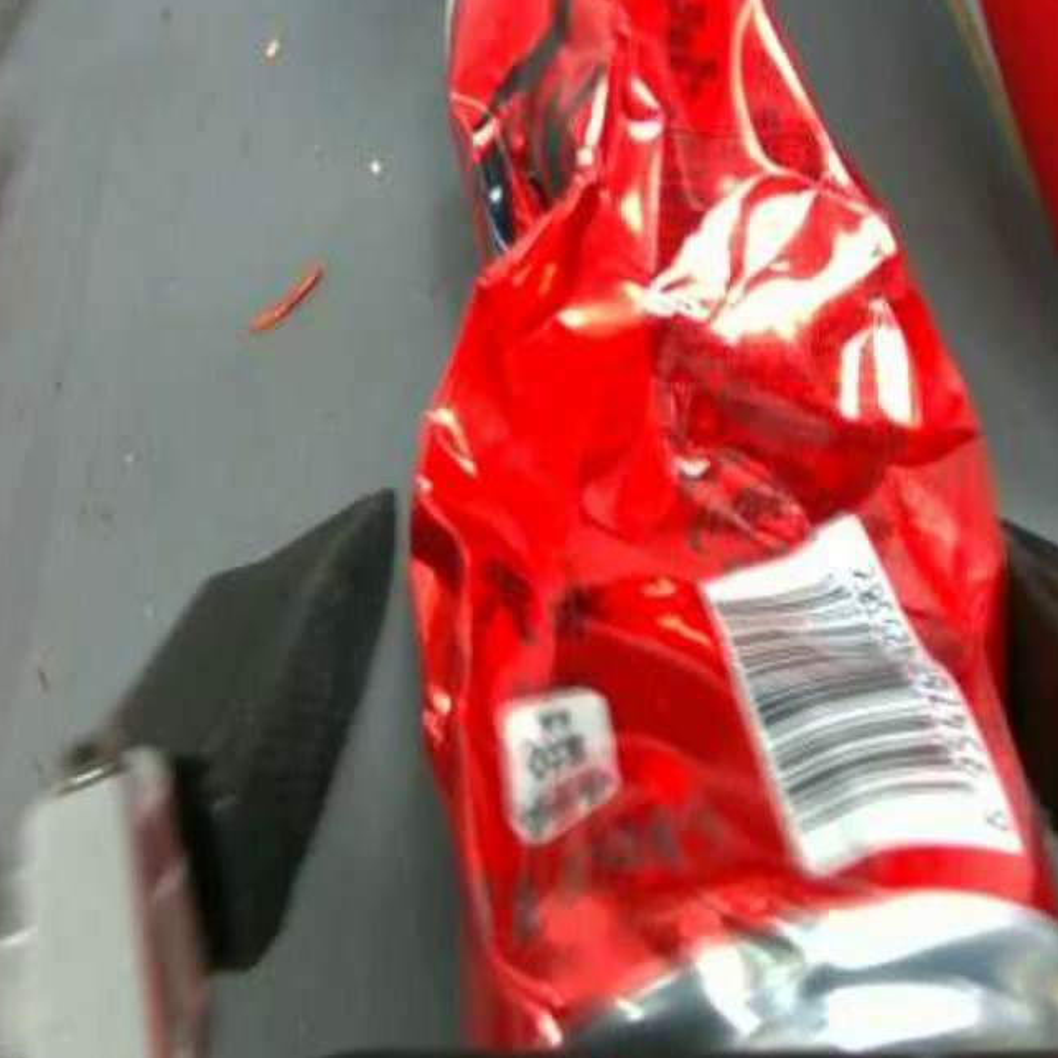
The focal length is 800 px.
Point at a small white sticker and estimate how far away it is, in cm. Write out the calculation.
Location: (561, 758)
Edges: (505, 772), (616, 758)
Size in the image = √((616 − 505)² + (772 − 758)²) = 112 px
Real size ≈ 1.1 cm
Distance = focal length × real size ÷ size in the image = 800 × 1.1 ÷ 112 = 7.9 cm
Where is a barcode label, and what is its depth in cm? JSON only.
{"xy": [869, 737], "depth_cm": 7.4}
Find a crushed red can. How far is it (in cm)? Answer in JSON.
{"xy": [676, 676], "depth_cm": 7.8}
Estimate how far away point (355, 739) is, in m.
0.125
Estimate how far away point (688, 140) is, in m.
0.113
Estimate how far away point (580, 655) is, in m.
0.081
